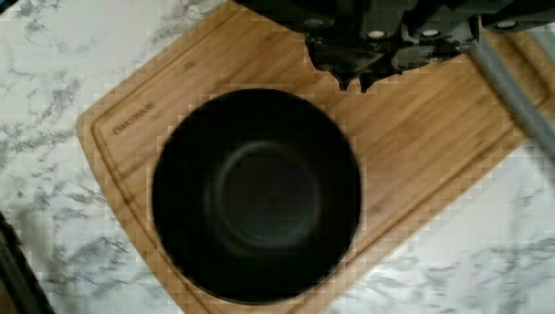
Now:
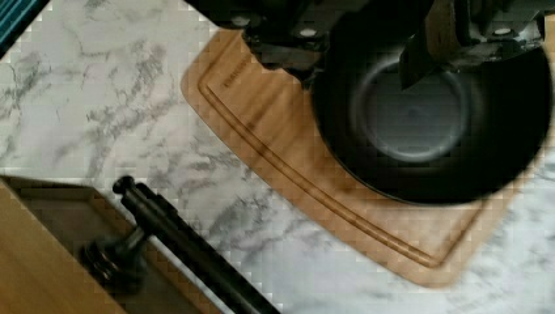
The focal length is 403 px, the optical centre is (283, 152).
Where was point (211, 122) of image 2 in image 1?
[93, 162]
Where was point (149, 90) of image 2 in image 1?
[57, 118]
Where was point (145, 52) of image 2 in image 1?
[64, 83]
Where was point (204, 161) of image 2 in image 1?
[83, 194]
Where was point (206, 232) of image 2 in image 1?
[66, 258]
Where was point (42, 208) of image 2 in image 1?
out of view
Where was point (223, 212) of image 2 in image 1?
[86, 245]
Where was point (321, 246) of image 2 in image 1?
[161, 299]
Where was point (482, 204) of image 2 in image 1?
[302, 299]
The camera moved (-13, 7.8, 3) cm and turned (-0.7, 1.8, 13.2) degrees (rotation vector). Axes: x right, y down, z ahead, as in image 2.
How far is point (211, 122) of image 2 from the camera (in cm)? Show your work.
Same point in image 1: (93, 162)
Lens distortion: small
Corrected for the turn = (93, 162) rotated by (0.7, -1.8, -13.2) degrees = (84, 202)
Shift in x = 84 - 211 = -127 px
Pixels from centre = 84 - 283 = -199 px
Depth = (focal length * move right - pixels from centre * move ahead) / shift = (403 * (-13) - (-199) * 3) / (-127) = (-5239 - (-597)) / (-127) = -4642 / (-127) = 36.6 cm
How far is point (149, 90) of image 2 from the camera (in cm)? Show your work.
Same point in image 1: (57, 118)
Lens distortion: small
Corrected for the turn = (57, 118) rotated by (0.7, -1.8, -13.2) degrees = (38, 167)
Shift in x = 38 - 149 = -111 px
Pixels from centre = 38 - 283 = -245 px
Depth = (focal length * move right - pixels from centre * move ahead) / shift = (403 * (-13) - (-245) * 3) / (-111) = (-5239 - (-735)) / (-111) = -4504 / (-111) = 40.6 cm
